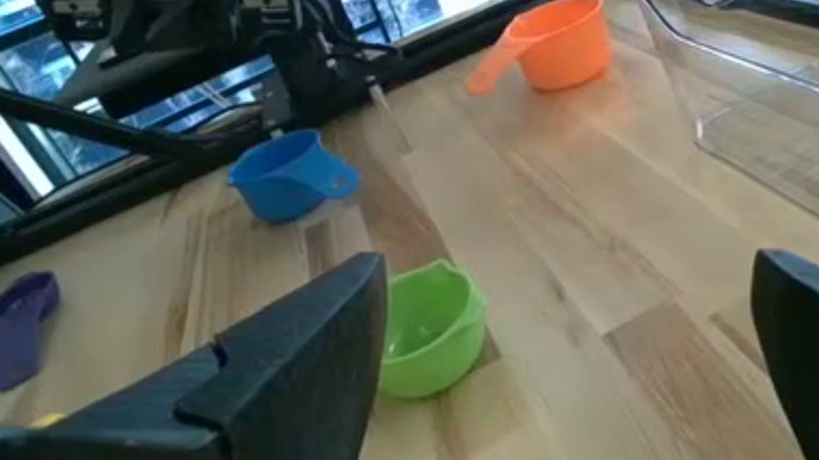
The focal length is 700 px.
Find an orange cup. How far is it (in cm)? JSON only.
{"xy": [556, 37], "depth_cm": 56.1}
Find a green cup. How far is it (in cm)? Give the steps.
Pixel: (437, 307)
Edge pixels: (429, 394), (441, 261)
Apparent size = sqrt((441 - 429)**2 + (394 - 261)**2) = 134 px
Actual size ~ 6.8 cm
Distance from the camera = focal length * actual size / apparent size = 700 * 6.8 / 134 = 35.5 cm
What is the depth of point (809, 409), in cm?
8.9
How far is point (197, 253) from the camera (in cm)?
55.4
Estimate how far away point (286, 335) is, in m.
0.075
